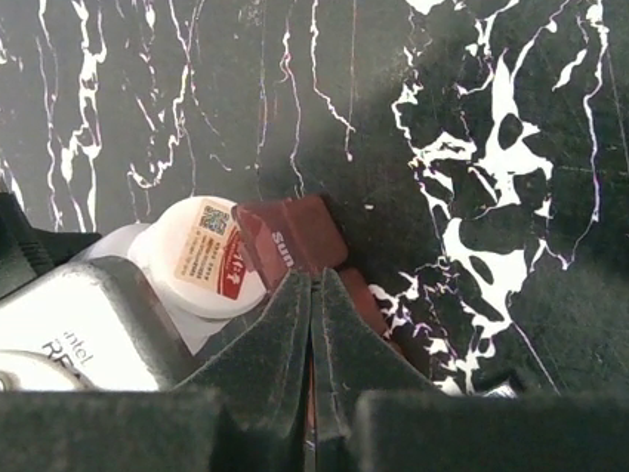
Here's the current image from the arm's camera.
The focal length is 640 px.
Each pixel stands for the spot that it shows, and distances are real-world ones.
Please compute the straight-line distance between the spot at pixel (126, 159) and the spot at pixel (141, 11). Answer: My estimate is 0.077 meters.
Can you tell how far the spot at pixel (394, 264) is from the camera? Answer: Its depth is about 0.213 meters.
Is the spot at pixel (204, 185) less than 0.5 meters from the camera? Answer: Yes
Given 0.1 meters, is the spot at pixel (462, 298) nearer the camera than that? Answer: No
